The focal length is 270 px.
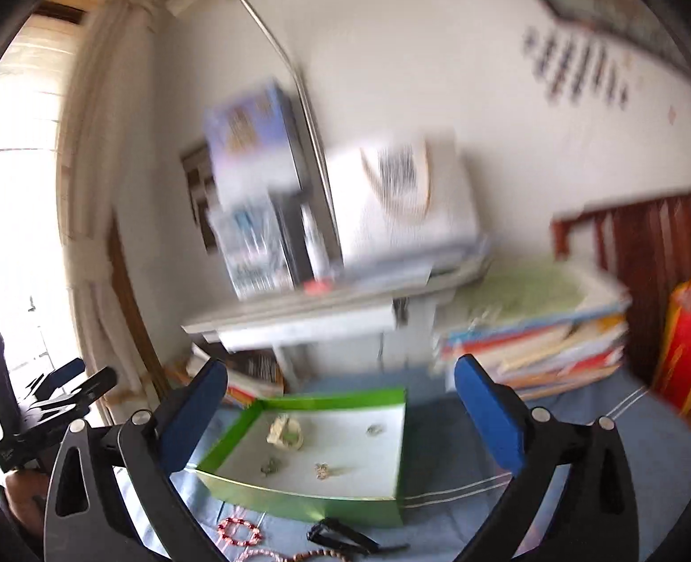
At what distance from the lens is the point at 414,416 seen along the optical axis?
0.40 metres

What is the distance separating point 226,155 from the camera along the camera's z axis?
1.701 feet

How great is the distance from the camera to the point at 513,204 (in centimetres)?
50.4

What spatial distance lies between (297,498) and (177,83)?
105.9cm

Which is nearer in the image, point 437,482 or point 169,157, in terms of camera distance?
point 437,482

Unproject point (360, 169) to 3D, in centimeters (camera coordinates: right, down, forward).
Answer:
(2.6, -18.7, 43.4)

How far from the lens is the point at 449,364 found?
38.8cm

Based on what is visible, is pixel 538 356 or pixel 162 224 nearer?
pixel 538 356

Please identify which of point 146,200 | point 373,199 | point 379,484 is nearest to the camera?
point 379,484

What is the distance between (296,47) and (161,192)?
562 mm

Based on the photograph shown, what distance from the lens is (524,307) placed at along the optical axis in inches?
12.67

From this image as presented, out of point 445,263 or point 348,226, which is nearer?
point 445,263

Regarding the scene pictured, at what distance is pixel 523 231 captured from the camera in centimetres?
51.0

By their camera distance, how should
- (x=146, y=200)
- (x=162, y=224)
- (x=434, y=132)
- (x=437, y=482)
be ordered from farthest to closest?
(x=162, y=224)
(x=146, y=200)
(x=434, y=132)
(x=437, y=482)

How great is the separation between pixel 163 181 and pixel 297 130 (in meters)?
0.45

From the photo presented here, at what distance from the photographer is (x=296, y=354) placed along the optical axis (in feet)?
2.12

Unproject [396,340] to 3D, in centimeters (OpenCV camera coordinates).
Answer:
(11.8, 13.6, 61.8)

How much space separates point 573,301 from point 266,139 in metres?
0.62

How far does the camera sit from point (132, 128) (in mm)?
538

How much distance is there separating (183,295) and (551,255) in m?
0.97

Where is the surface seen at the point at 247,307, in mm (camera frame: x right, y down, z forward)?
(-161, 44, 429)

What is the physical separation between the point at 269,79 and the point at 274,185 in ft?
1.08

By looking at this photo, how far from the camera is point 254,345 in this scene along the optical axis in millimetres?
352
